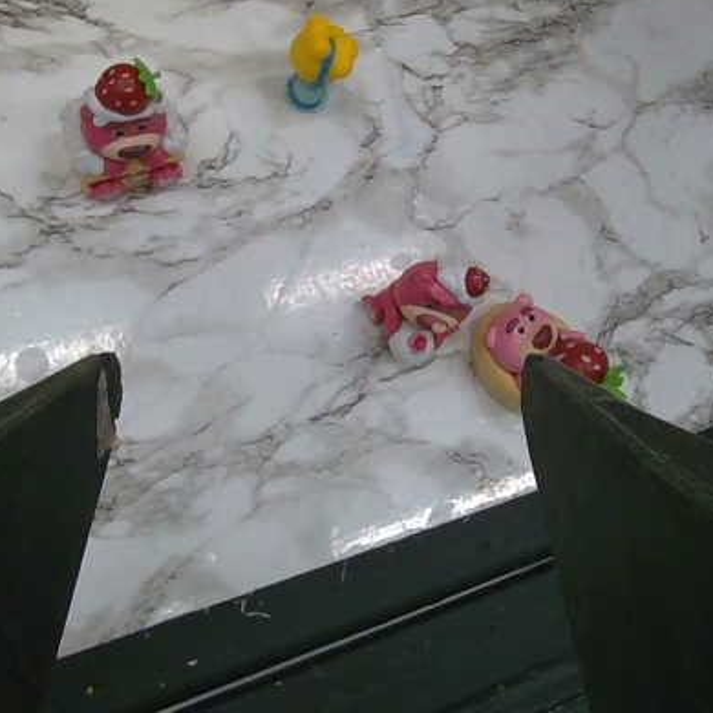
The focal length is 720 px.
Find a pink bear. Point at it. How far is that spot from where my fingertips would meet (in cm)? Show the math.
Where the fingertips would meet: pixel (317, 373), depth ≈ 14.9 cm
Pink bear: pixel (127, 130), depth ≈ 30.4 cm
Forward = object depth − fingertip depth = 30.4 − 14.9 = 15.5 cm
Right of the fingertips ≈ -8.8 cm
Down from the fingertips ≈ -8.3 cm
Distance = √(forward² + right² + down²) = √(15.5² + (-8.8)² + (-8.3)²) = 19.7 cm
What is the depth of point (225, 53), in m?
0.379
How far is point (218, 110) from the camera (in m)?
0.370
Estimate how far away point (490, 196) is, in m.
0.405
